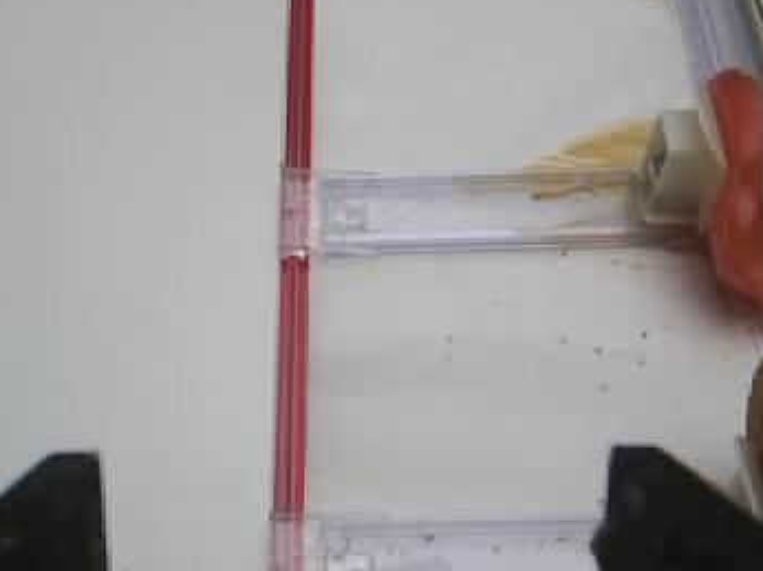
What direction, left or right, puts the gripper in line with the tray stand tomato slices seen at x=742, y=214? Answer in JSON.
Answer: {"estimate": "right"}
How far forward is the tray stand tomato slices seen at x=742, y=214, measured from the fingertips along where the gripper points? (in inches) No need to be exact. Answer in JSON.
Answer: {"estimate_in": 9}
